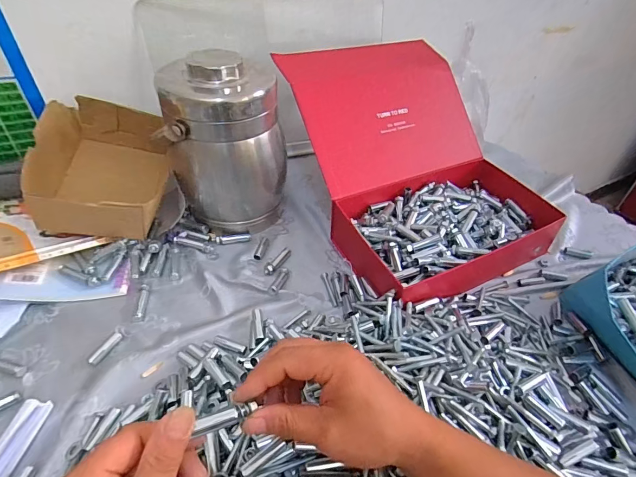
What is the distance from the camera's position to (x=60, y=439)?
0.381m

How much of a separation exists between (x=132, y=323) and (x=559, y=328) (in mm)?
540

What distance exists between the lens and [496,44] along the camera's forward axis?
1026 mm

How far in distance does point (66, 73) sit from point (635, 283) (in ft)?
2.726

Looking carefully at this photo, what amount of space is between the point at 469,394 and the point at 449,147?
1.312 ft

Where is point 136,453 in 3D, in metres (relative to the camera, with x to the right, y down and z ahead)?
(-0.112, 0.135, 0.245)

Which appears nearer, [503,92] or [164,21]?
[164,21]

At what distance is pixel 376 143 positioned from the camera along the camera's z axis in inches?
22.42

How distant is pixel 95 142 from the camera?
61.0 centimetres

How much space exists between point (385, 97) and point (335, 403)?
493 millimetres

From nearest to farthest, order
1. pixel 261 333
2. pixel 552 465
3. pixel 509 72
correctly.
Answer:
1. pixel 552 465
2. pixel 261 333
3. pixel 509 72

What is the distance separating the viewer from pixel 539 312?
0.478 meters

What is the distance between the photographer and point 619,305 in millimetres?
400

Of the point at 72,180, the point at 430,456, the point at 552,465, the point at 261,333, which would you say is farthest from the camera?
the point at 72,180

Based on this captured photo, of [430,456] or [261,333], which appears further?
[261,333]

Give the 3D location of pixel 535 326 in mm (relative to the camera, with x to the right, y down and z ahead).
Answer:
(281, 113, 452)

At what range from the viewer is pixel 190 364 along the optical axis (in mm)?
430

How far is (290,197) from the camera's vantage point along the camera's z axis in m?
0.661

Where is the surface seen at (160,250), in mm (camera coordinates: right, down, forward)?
(-220, 17, 549)

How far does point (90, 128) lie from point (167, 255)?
0.243 meters

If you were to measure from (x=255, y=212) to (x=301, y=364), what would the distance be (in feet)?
1.172

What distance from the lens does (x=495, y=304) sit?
1.564 feet

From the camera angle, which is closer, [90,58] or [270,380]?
[270,380]
